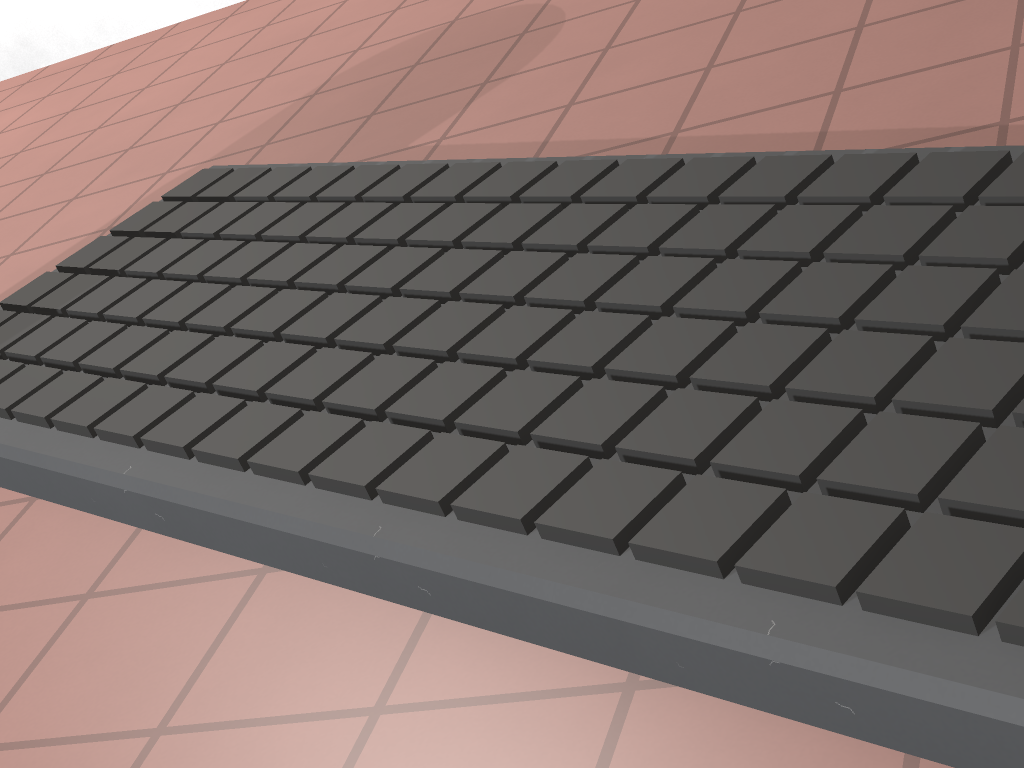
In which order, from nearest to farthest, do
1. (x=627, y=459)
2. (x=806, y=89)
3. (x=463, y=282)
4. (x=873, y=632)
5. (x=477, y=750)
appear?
(x=873, y=632) < (x=477, y=750) < (x=627, y=459) < (x=463, y=282) < (x=806, y=89)

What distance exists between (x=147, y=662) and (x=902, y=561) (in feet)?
0.461

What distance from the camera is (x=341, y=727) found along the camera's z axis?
0.248 meters

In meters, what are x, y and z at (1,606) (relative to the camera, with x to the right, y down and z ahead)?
(-0.100, 0.043, 0.327)

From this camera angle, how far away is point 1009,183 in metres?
0.278

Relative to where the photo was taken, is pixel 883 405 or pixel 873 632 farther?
pixel 883 405

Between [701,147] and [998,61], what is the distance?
6.9cm

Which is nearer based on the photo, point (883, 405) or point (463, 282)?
point (883, 405)

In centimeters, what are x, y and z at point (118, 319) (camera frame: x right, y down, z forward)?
(-9.4, -1.5, 39.9)

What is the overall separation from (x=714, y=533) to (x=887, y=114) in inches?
6.90

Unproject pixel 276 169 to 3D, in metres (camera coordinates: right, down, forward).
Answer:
(-0.064, -0.058, 0.453)

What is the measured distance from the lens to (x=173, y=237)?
44.1 centimetres

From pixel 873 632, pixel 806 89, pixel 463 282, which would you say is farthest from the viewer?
pixel 806 89

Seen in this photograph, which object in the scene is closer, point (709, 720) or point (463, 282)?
point (709, 720)

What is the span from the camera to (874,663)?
0.633 ft

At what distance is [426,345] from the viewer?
313mm

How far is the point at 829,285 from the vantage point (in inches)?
10.67

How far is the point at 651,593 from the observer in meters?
0.222

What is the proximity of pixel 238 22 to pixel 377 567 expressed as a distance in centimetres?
52.5

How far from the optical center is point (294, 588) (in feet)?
0.947

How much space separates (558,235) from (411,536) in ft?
0.313

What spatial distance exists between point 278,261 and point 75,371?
5.3cm

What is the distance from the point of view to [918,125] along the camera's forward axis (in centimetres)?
35.7
